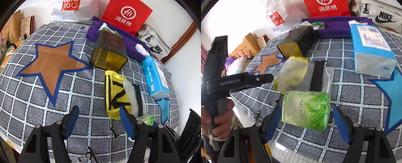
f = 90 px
* **the checked cloth @ (347, 87) camera distance:** 14 cm
* **further back: the yellow pouch @ (293, 73) or the spot at pixel (356, 60):** the yellow pouch @ (293, 73)
* **depth at the green plastic tissue pack @ (306, 109):** 11 cm
* **depth at the spot at pixel (357, 44):** 12 cm
* **true distance the green plastic tissue pack @ (306, 109) to the spot at pixel (357, 44):** 14 cm
